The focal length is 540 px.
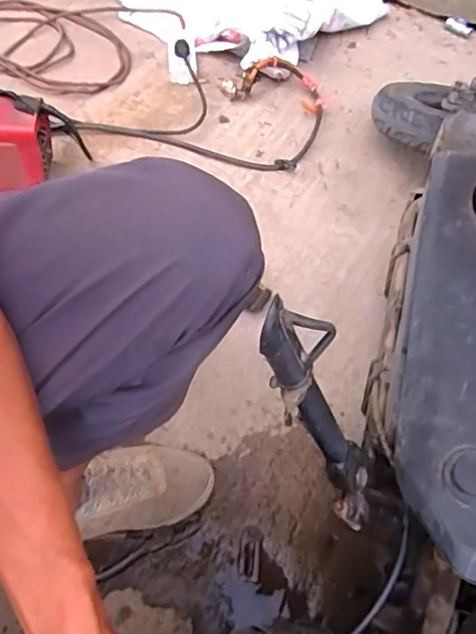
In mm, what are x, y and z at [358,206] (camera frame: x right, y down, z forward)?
(230, -214, 1032)

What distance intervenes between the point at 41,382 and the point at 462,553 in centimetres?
33.6

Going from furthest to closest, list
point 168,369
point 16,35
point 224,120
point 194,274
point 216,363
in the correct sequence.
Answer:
point 16,35, point 224,120, point 216,363, point 168,369, point 194,274

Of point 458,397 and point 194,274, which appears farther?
point 458,397

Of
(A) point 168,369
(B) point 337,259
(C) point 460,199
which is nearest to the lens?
(A) point 168,369

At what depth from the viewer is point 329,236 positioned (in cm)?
97.5

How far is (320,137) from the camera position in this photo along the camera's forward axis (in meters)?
1.140

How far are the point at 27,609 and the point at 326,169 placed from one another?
95.1 centimetres

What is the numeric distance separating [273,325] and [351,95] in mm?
989

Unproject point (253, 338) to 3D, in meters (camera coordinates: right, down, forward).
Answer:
(0.024, 0.032, 0.848)

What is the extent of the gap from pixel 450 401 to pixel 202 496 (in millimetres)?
346

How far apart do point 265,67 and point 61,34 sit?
1.699 feet

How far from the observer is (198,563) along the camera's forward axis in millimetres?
675

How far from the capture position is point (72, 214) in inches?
14.12

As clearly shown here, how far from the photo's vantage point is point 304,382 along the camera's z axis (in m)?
0.417

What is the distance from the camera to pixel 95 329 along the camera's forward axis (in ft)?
1.186

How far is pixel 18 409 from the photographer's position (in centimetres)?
34.0

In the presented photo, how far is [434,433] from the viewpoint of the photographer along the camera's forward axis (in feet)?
1.577

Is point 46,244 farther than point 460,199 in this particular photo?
No

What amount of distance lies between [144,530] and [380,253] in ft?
2.016

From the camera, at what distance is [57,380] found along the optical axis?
0.372 meters

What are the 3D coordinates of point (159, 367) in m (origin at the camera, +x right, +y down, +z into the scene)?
(-0.061, 0.039, 0.422)

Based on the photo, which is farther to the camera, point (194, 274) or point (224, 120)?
point (224, 120)
